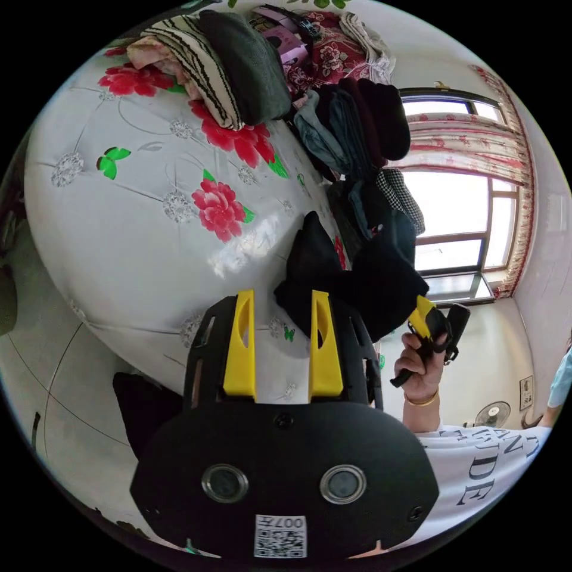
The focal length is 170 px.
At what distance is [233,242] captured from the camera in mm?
215

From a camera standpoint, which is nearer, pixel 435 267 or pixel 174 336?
pixel 174 336

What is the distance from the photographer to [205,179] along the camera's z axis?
0.578 feet

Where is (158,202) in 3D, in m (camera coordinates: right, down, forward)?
(-0.129, -0.088, 0.124)

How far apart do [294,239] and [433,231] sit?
2727 millimetres

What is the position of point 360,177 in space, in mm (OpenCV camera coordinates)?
(312, -484, 584)

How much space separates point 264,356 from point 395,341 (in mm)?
2833

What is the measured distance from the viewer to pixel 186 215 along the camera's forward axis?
6.05 inches

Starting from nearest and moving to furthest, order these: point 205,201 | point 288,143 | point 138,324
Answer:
1. point 138,324
2. point 205,201
3. point 288,143

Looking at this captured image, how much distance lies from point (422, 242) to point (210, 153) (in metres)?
2.95

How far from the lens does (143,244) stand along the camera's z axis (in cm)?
11.4

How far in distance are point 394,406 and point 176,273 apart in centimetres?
268.4

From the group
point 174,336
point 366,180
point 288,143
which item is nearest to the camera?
point 174,336

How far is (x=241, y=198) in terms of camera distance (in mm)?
233

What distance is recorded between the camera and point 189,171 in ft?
0.51

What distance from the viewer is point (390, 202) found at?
556 millimetres

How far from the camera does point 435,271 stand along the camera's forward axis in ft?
7.21

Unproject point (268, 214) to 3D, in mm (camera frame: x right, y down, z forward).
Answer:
(-35, -140, 289)

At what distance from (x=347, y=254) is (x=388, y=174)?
1.425ft

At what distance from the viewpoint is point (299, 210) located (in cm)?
40.1

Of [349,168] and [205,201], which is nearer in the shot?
[205,201]

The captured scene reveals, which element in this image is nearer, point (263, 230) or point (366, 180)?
point (263, 230)

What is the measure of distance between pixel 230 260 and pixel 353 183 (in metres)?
0.69
